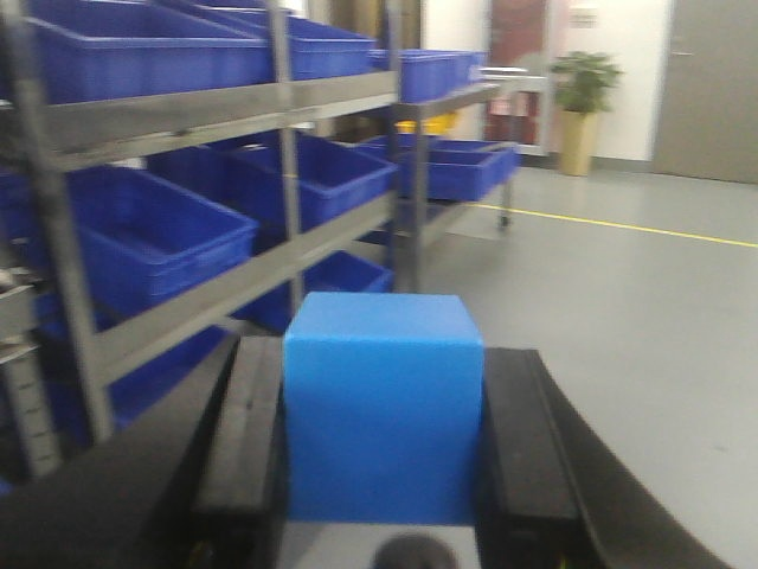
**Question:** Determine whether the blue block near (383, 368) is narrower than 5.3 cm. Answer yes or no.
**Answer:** yes

